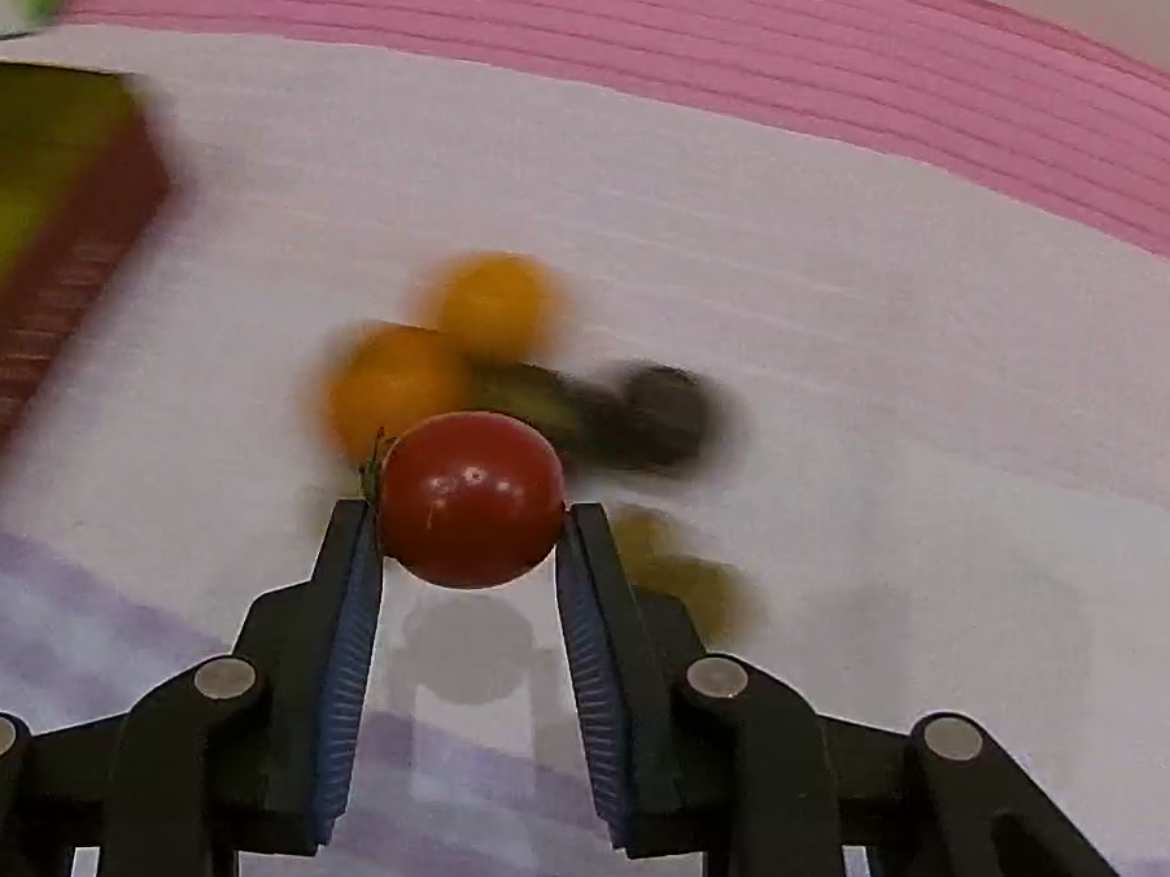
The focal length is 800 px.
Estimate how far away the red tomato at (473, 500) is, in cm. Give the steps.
Physical span ≈ 2.7 cm
Endpoints: (378, 500), (563, 500)
Apparent span = 563 − 378 = 185 px
Distance from the camera = focal length × physical span / apparent span = 800 × 2.7 / 185 = 11.7 cm
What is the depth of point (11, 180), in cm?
31.2
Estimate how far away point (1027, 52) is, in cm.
32.9
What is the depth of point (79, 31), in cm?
38.8
